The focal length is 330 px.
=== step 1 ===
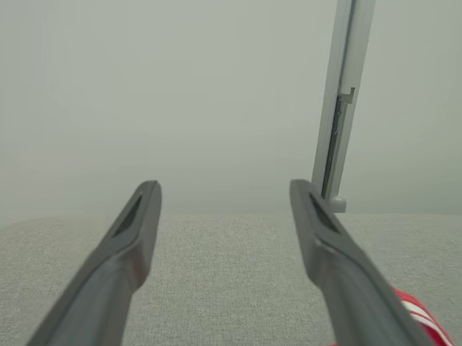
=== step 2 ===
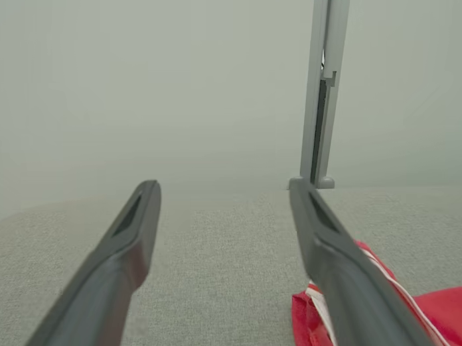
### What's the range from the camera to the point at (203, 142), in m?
0.803 m.

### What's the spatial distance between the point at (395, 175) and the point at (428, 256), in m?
0.562 m.

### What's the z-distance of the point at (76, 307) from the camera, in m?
0.064 m.

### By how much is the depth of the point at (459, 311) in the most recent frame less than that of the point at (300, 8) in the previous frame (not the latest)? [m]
0.424 m.

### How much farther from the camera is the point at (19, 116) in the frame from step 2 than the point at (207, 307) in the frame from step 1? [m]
0.451 m.

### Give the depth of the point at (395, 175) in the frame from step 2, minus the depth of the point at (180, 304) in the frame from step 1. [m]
0.552 m.

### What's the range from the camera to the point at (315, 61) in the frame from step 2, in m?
0.737 m.

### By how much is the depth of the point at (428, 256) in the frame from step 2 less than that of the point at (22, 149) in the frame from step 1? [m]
0.399 m.

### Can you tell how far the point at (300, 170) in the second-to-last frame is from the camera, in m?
0.792 m.

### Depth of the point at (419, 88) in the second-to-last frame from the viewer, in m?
0.706 m.

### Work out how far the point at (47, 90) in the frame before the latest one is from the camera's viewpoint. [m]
0.693 m.

